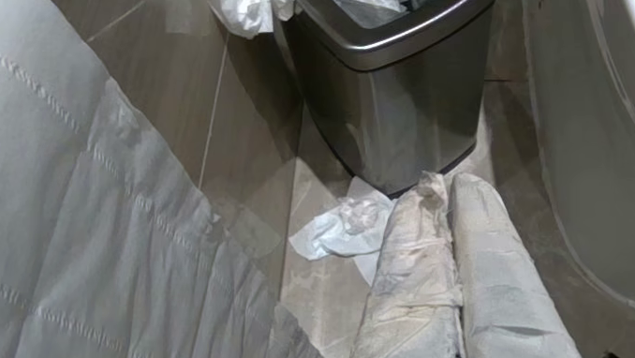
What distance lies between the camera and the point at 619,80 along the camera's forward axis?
1.241 feet

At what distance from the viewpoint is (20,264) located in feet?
0.543

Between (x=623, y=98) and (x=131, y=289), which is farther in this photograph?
(x=623, y=98)

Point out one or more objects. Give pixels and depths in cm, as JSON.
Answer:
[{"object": "steel bin", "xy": [387, 65], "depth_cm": 53.9}]

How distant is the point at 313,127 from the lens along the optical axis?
0.829 m

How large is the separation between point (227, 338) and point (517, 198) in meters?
0.522

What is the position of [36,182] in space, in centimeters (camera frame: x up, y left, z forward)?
(-0.1, 7.3, 17.1)

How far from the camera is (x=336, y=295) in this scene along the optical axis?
72.6 centimetres

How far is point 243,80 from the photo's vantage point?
62.2cm

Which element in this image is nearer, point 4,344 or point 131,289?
point 4,344

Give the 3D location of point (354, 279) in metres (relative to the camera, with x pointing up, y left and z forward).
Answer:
(-0.123, -0.047, 0.730)

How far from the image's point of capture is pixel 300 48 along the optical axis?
1.977ft

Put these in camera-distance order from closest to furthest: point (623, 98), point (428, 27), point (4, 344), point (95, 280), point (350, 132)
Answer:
point (4, 344) → point (95, 280) → point (623, 98) → point (428, 27) → point (350, 132)

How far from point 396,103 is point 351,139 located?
8.7cm

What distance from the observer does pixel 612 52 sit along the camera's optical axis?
385 mm

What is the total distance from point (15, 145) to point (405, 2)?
584 millimetres

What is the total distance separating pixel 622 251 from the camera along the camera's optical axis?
0.552 m

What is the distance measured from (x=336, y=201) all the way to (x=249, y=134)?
0.604 ft
